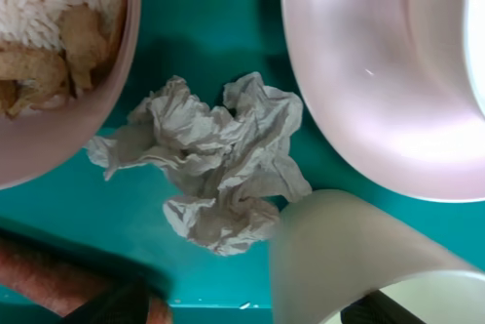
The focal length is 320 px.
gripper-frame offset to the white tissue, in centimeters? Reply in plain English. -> 1.0cm left, 2.8cm up and 4.0cm forward, gripper frame.
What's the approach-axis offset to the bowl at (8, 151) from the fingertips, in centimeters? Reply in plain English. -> Estimated 2.3cm.
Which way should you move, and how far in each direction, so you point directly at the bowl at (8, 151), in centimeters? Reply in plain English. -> Roughly 7.6cm left and 3.5cm up.
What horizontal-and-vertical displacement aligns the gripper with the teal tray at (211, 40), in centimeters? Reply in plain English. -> Translate 1.3cm left and 6.6cm up.
